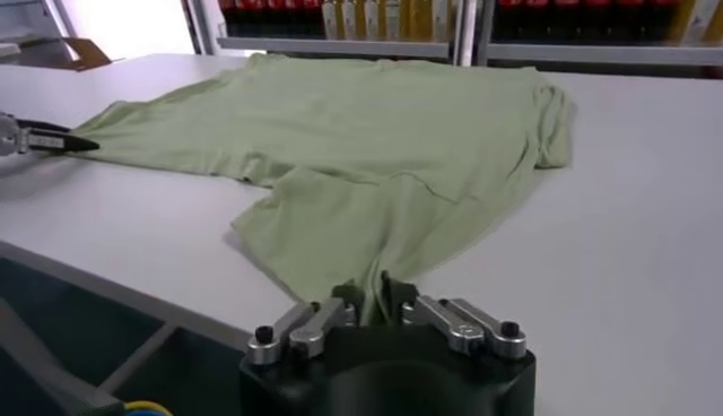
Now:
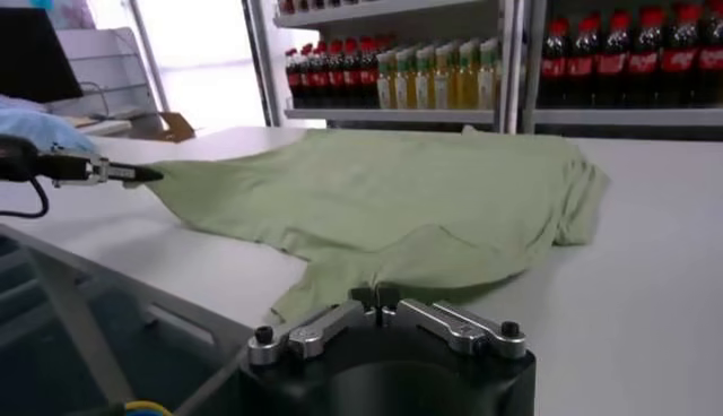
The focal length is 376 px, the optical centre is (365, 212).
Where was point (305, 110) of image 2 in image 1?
[241, 38]
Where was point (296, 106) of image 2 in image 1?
[230, 34]
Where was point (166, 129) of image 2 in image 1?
[75, 59]
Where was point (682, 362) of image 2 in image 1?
[662, 313]
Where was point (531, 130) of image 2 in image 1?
[485, 65]
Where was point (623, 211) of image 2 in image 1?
[589, 150]
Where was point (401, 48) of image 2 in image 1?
out of view
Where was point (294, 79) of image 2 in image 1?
[225, 0]
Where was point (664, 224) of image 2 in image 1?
[631, 163]
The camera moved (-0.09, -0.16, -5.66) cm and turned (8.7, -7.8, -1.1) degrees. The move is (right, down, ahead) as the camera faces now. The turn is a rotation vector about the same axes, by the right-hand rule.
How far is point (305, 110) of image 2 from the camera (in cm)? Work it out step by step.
Same point in image 1: (241, 38)
Lens distortion: small
With the camera's turn undone = (241, 38) rotated by (-8.7, 7.8, 1.1) degrees = (303, 106)
Shift in y = 106 − 110 = -4 px, too small to triangulate
Estimated depth ≈ 154.0 cm
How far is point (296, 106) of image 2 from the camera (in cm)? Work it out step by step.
Same point in image 1: (230, 34)
Lens distortion: small
With the camera's turn undone = (230, 34) rotated by (-8.7, 7.8, 1.1) degrees = (294, 103)
Shift in y = 103 − 106 = -3 px, too small to triangulate
Estimated depth ≈ 159.0 cm
